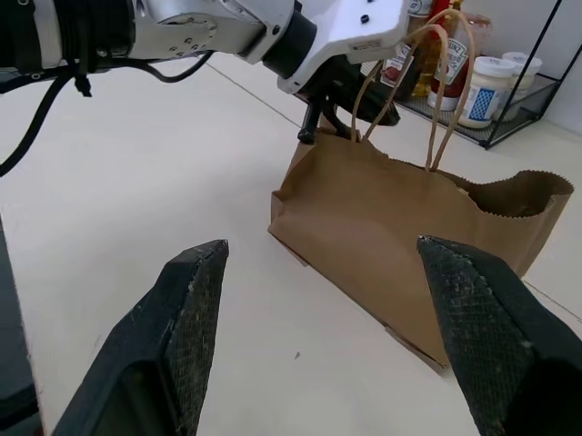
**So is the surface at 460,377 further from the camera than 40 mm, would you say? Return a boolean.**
true

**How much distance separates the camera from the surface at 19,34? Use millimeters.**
approximately 185 mm

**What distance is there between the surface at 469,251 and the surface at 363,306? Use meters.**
approximately 0.244 m

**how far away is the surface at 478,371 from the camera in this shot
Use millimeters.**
approximately 71 mm

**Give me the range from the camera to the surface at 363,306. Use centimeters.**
approximately 31.5 cm

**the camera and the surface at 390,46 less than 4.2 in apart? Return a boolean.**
false

